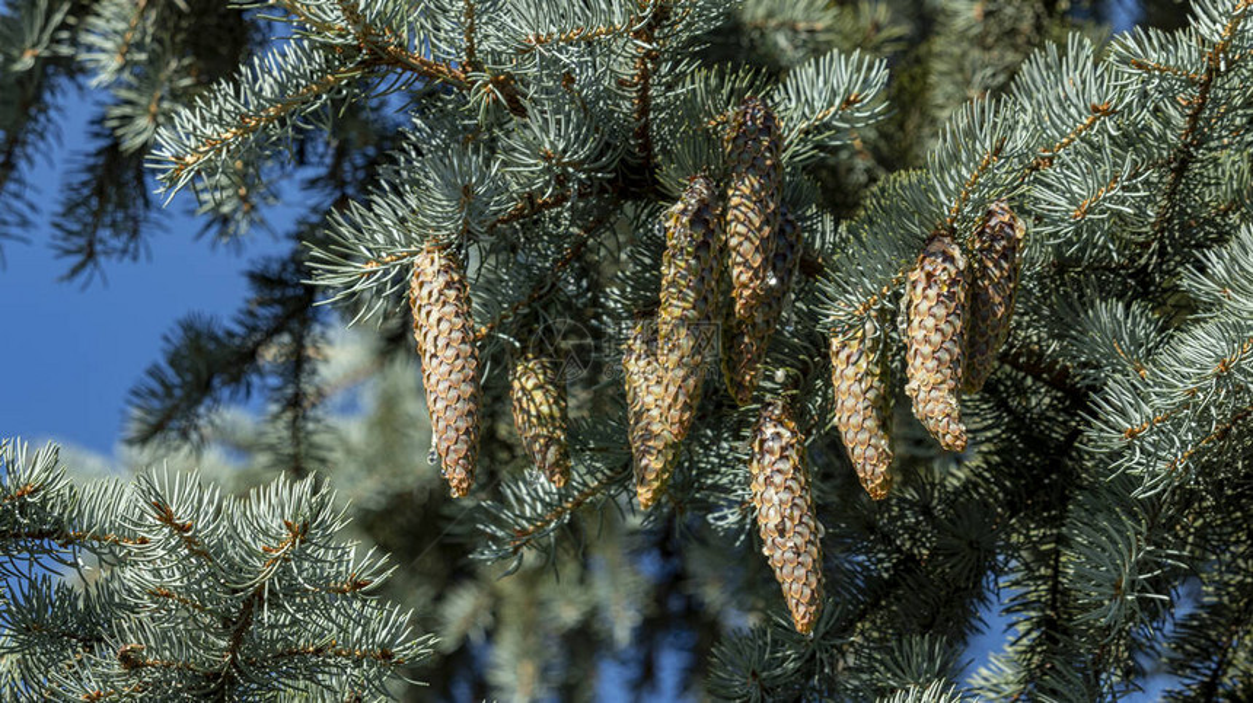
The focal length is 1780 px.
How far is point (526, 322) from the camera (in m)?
0.66
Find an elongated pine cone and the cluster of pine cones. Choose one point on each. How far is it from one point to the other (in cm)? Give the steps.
Elongated pine cone: at (448, 363), depth ≈ 59.0 cm
Cluster of pine cones: at (748, 329), depth ≈ 60.1 cm
Offset in the image plane ≈ 10.1 cm
Depth offset = 60.1 − 59.0 = 1.1 cm
Straight-line distance = √(offset in the image plane² + depth offset²) = √(10.1² + 1.1²) = 10.2 cm
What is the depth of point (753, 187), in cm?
59.6
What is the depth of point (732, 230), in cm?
59.3
